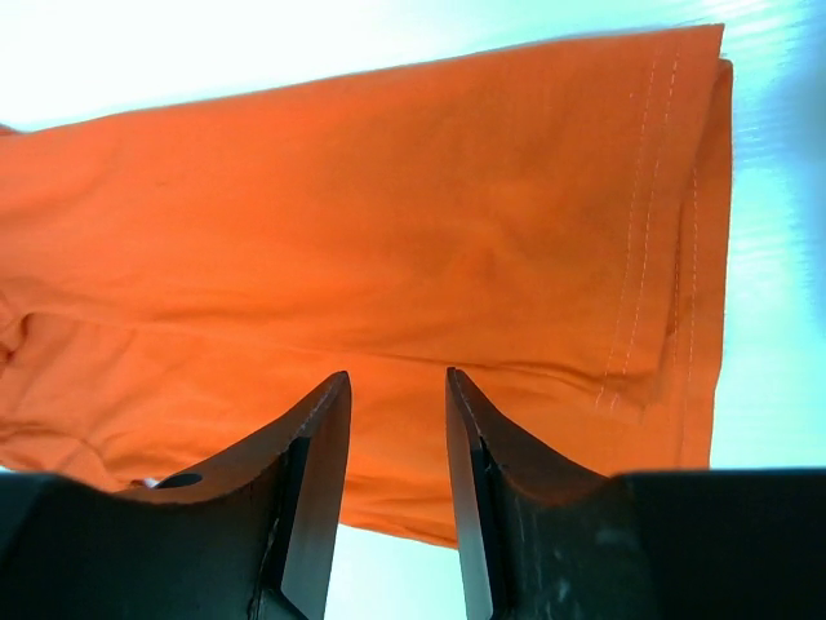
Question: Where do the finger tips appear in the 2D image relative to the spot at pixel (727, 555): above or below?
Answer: above

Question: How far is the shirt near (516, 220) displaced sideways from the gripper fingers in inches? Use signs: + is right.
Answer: 1.8

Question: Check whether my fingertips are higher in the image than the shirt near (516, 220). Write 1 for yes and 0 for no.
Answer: 0

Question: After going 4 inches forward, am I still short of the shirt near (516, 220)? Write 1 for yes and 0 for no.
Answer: 0

